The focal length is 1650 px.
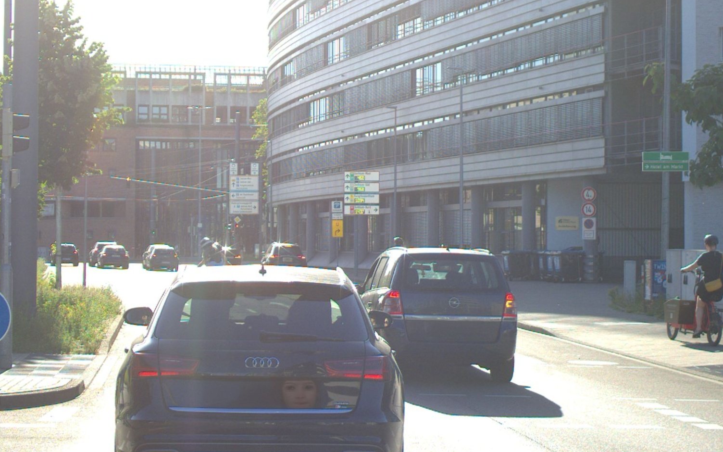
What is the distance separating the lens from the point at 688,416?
18.0m

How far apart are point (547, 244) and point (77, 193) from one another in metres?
39.9

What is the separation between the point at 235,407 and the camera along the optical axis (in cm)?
943

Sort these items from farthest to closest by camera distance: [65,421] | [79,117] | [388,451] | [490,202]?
1. [490,202]
2. [79,117]
3. [65,421]
4. [388,451]

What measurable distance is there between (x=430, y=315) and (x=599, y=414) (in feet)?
7.75

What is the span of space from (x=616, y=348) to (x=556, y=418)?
13.5 meters

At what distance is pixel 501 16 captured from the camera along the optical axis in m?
75.3

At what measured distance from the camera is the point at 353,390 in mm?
9471

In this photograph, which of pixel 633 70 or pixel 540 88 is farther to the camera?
pixel 540 88

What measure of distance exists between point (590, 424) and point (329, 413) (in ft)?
25.5

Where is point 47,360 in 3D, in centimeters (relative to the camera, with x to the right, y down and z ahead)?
(-442, 189, 2318)

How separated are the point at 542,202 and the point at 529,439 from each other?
57.8 m

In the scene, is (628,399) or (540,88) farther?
(540,88)

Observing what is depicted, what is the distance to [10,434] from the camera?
46.7ft

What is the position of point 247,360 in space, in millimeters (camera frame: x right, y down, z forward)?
(-653, 766, 9460)

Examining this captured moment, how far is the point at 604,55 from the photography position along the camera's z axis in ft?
214

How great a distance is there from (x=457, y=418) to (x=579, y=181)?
5130 cm

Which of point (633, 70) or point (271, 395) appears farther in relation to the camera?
point (633, 70)

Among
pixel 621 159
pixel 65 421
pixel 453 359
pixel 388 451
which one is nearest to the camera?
pixel 388 451

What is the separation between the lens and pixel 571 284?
66.5 meters

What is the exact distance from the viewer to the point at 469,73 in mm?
79303

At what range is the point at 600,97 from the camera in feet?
215

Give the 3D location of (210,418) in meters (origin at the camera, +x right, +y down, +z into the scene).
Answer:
(-0.86, 1.08, 9.34)
